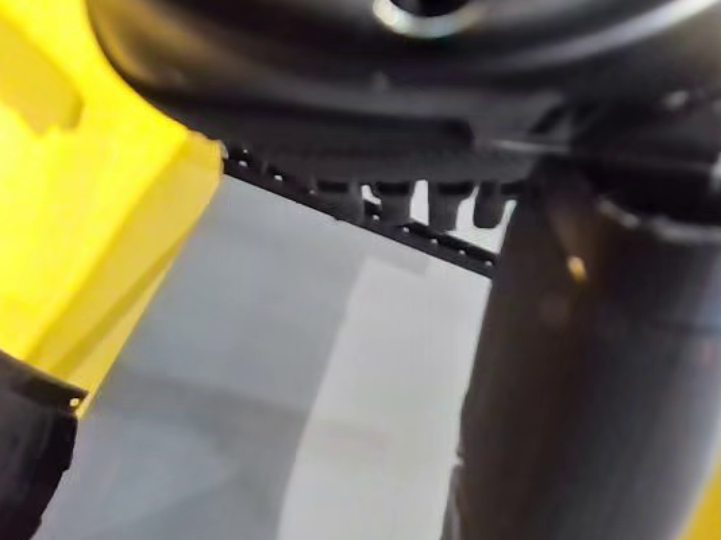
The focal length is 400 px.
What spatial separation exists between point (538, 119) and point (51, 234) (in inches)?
12.89

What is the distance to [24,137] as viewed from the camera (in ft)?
0.764

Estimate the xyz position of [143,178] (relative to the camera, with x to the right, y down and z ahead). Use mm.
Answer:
(-197, -82, 399)

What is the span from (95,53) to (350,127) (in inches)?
11.30

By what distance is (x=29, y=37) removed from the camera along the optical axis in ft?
0.688

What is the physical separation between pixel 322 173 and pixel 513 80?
34 mm

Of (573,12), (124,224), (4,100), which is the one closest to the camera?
(573,12)

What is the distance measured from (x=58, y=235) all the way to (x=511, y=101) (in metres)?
0.332

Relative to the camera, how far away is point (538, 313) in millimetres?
47

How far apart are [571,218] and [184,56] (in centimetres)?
4.7

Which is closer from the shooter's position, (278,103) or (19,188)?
(278,103)

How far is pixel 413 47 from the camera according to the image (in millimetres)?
43

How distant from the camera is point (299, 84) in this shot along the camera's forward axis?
0.156 feet

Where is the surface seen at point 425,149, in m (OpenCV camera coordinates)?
(0.009, -0.016, 0.055)

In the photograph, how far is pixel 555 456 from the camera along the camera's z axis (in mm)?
46

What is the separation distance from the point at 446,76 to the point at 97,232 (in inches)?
14.82

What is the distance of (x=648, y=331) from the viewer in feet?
0.128

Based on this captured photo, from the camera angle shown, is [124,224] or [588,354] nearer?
[588,354]

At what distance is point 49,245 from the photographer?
0.290 m

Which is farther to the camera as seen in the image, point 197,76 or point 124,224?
point 124,224

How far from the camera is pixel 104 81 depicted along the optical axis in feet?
0.937

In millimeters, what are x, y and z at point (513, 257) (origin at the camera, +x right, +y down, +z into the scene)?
(21, -2, 53)

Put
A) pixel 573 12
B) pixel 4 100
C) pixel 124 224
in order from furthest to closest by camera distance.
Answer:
pixel 124 224
pixel 4 100
pixel 573 12
